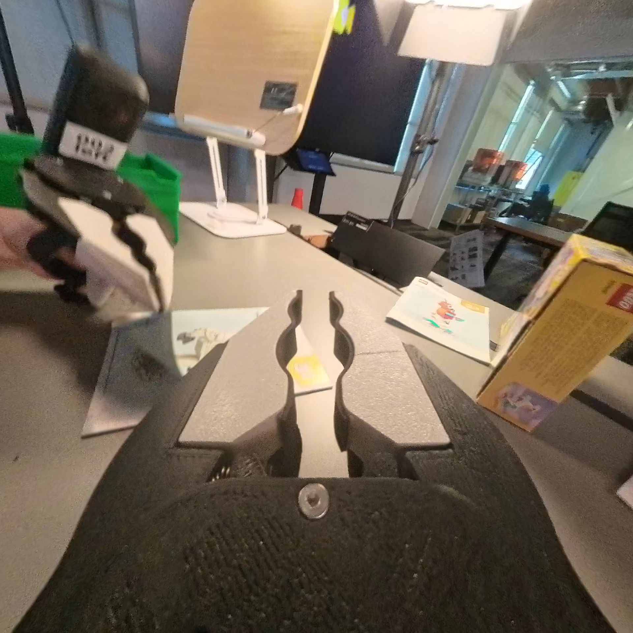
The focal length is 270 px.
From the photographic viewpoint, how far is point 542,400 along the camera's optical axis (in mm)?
214

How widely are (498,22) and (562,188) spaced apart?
20.670ft

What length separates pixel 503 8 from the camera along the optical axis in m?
0.46

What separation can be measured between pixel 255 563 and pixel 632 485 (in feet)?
1.01

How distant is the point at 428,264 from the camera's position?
19.50 inches

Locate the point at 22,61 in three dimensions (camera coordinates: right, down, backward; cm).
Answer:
(-186.1, -161.3, -168.0)

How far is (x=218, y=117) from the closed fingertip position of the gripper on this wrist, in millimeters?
524

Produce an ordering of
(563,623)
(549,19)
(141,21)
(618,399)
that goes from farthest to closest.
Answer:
(549,19) → (141,21) → (618,399) → (563,623)

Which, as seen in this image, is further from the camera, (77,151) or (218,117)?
(218,117)

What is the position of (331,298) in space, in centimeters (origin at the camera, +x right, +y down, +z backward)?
(0.7, -0.8, -12.7)

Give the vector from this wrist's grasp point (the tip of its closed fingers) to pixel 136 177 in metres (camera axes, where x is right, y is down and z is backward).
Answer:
(-0.228, -0.163, -0.183)

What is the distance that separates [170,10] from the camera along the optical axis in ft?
3.25

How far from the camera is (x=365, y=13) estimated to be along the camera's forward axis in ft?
4.57

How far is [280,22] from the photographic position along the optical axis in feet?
1.34

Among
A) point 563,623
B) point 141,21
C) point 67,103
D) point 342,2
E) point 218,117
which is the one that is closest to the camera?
point 563,623

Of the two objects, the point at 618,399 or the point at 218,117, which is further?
the point at 218,117

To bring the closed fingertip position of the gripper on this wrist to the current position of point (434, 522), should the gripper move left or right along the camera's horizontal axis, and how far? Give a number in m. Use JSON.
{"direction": "right", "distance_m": 0.021}

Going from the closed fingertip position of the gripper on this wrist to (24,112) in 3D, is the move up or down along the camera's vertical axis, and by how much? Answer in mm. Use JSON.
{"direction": "up", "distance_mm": 450}

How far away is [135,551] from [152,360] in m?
0.20

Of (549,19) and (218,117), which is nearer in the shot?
(218,117)

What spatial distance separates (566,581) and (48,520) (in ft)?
0.64

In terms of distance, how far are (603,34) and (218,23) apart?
202.13 inches

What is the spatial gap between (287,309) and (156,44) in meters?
1.50

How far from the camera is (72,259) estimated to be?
0.654ft

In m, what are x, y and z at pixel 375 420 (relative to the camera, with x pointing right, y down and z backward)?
(0.015, 0.027, -0.069)

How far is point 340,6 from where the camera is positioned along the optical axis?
1.31 m

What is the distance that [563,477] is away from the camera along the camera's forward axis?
199 mm
